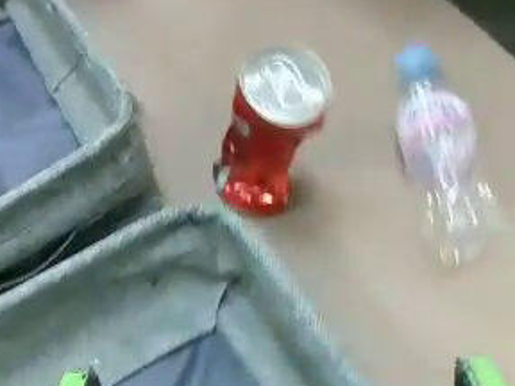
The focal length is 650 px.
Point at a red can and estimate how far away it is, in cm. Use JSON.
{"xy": [281, 99], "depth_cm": 34.5}
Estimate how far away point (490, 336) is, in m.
0.392
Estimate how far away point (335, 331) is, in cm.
39.5
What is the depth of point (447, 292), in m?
0.409
